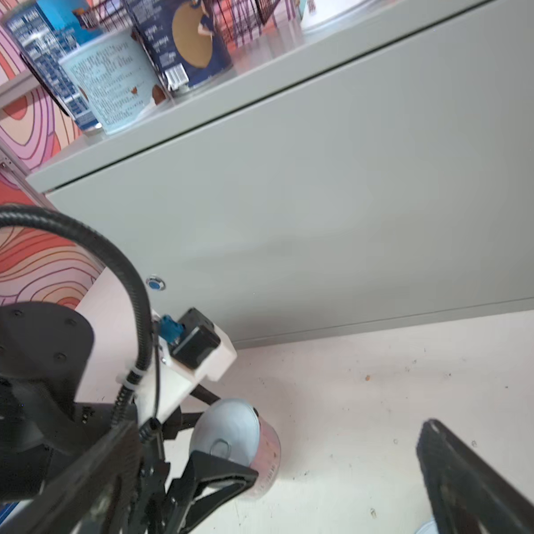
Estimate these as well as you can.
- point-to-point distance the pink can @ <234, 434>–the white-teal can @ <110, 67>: 33.1 cm
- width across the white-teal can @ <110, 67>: 6.7 cm
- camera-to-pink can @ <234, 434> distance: 28.8 cm
